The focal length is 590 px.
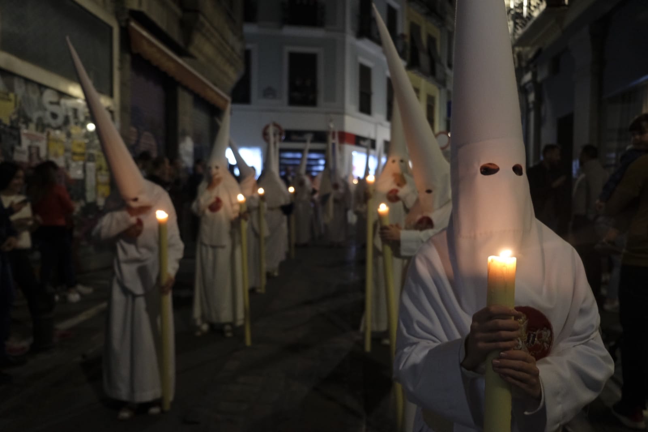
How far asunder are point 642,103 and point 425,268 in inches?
364

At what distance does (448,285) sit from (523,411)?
451 mm

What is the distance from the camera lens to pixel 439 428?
2.12 metres

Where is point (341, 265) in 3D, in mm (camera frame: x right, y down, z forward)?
(375, 1071, 12789)

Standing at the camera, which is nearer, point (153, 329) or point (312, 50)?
point (153, 329)

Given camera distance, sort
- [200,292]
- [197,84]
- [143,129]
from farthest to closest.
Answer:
[197,84]
[143,129]
[200,292]

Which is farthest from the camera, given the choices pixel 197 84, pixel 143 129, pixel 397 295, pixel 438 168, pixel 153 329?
pixel 197 84

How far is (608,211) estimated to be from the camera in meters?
4.09

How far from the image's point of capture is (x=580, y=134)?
1240 centimetres

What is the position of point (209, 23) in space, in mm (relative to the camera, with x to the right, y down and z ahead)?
(-3090, -5209, 15930)

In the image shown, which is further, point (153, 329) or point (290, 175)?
point (290, 175)

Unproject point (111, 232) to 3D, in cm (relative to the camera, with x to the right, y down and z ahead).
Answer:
(-166, 13, 460)

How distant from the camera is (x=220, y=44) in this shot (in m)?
17.9

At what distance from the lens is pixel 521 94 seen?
65.4ft

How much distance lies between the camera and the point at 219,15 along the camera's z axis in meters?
17.2

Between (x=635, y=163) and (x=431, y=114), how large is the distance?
3578 cm

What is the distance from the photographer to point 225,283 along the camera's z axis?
7121 mm

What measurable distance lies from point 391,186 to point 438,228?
2575 millimetres

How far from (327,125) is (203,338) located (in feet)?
68.7

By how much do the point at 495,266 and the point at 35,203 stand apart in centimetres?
751

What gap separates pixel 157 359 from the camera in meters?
4.68

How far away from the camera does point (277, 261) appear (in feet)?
37.6

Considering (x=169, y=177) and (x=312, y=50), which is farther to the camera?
(x=312, y=50)
